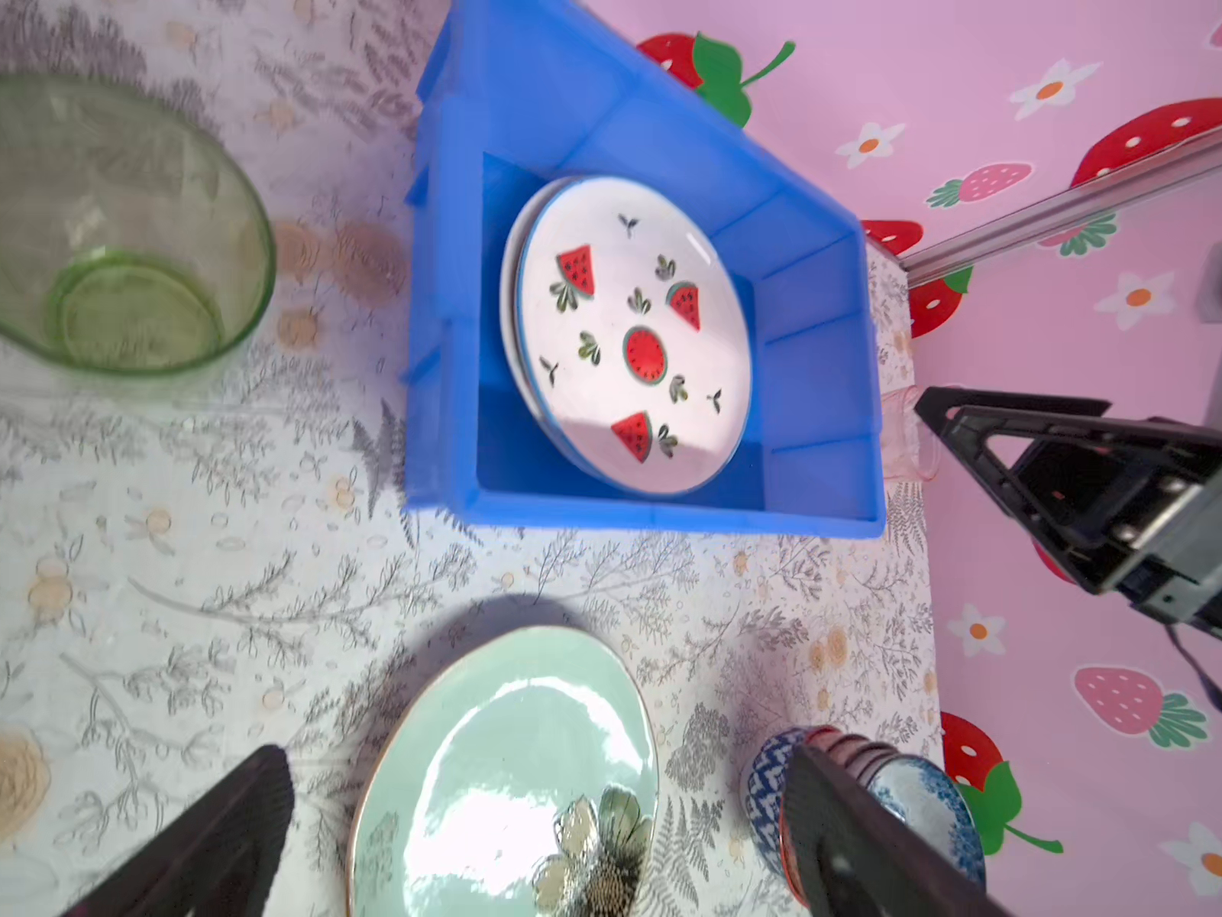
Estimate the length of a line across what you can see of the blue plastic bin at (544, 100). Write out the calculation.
Real span: about 24.3 cm
Opposite edges: (645, 527), (648, 58)
Span in the image = sqrt((648 - 645)^2 + (527 - 58)^2) = 469 px
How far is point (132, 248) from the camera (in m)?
0.225
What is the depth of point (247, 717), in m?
0.235
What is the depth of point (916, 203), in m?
0.649
